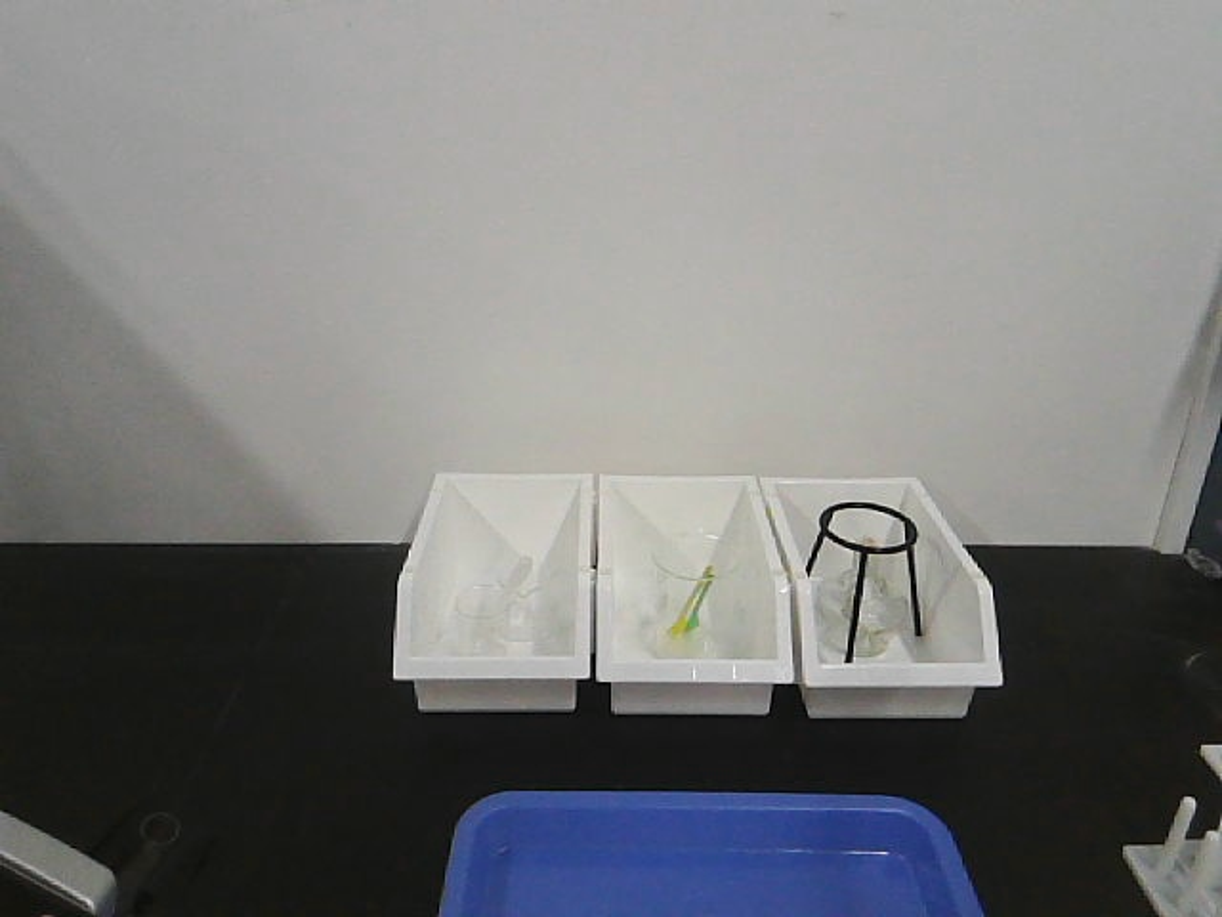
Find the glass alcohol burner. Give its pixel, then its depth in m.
(837, 564), 0.939 m
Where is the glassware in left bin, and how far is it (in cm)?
(514, 621), 87.6 cm
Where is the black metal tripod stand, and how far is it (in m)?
(825, 514), 0.909 m
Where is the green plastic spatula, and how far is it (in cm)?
(694, 623), 84.3 cm
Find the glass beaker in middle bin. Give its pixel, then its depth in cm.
(690, 614), 83.7 cm
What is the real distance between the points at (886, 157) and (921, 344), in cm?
18.4
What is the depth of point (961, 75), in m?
0.83
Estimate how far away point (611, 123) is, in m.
0.84
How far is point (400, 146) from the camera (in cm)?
85.2
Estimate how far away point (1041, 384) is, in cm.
94.9
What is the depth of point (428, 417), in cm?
95.3
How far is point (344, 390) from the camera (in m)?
0.94
